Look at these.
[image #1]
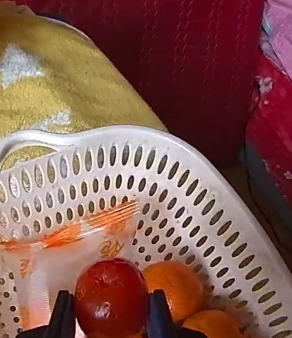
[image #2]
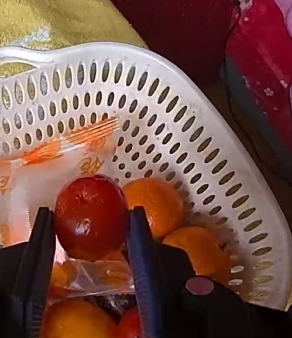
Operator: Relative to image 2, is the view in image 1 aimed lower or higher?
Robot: higher
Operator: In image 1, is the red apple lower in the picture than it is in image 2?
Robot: yes
